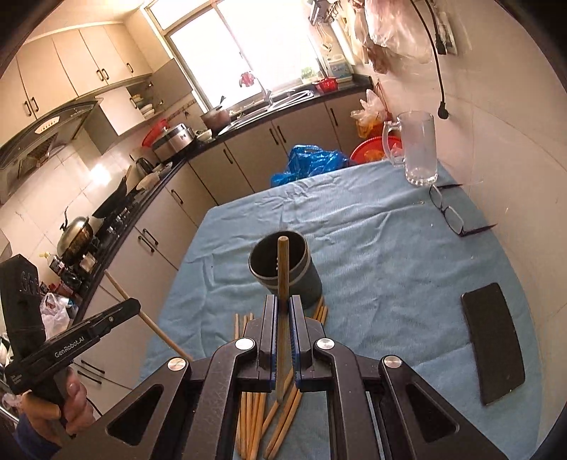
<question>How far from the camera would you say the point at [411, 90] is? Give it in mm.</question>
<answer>Depth: 552 mm.</answer>
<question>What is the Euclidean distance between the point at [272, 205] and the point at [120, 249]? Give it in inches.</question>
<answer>It comes to 33.4 in.</answer>
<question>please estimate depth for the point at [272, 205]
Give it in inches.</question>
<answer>The depth is 21.7 in.</answer>
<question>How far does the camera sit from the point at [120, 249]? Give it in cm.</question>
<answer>Approximately 87.6 cm.</answer>
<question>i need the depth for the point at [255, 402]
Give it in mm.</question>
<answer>That's 236 mm.</answer>
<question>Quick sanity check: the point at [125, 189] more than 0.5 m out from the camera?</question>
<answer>Yes.</answer>
